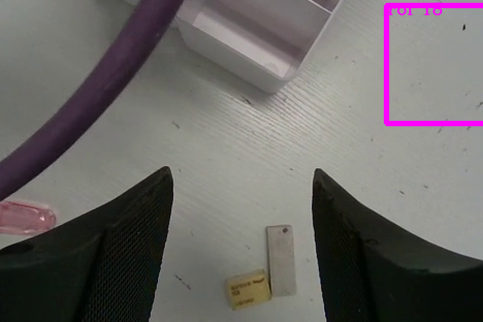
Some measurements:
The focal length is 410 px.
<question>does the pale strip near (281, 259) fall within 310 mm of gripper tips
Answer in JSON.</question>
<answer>{"result": true}</answer>
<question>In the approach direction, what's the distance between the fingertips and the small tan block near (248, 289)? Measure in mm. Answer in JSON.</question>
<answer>{"result_mm": 23}</answer>
